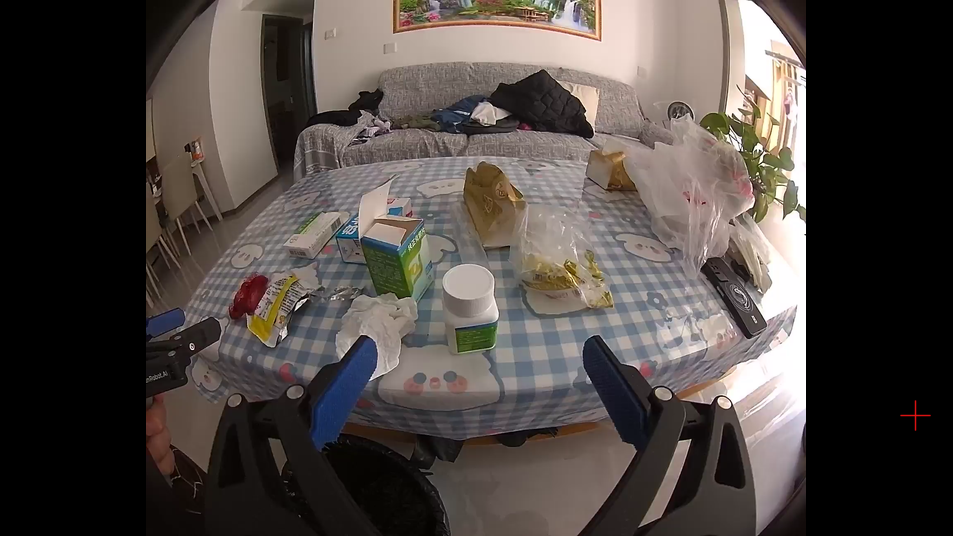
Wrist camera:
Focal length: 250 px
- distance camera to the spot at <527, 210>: 0.236 m
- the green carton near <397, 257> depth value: 0.199 m
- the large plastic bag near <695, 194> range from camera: 0.272 m
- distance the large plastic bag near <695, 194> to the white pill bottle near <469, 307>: 0.373 m
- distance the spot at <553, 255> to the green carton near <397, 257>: 0.141 m
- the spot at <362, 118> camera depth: 1.204 m
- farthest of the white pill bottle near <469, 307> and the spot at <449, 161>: the spot at <449, 161>
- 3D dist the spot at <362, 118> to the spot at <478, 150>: 0.802 m
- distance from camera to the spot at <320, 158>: 1.002 m
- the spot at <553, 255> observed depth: 0.235 m
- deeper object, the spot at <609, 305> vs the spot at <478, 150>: the spot at <478, 150>
